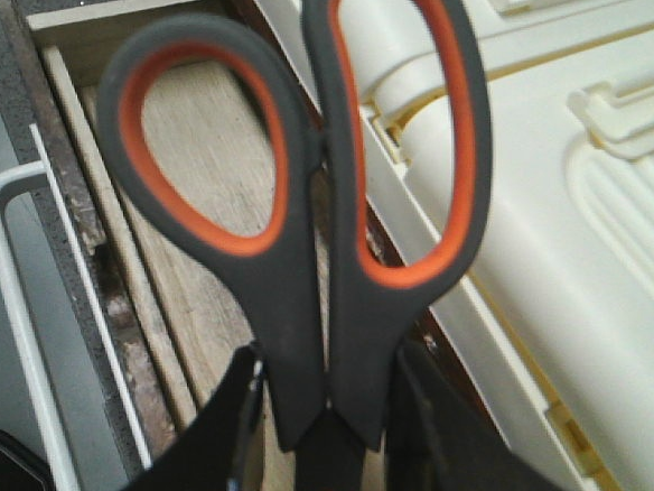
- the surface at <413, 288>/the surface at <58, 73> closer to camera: the surface at <413, 288>
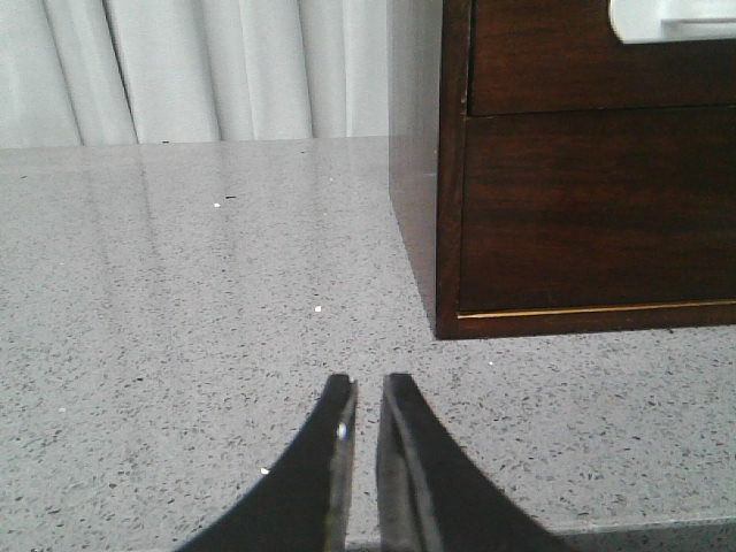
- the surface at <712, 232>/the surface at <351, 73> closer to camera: the surface at <712, 232>
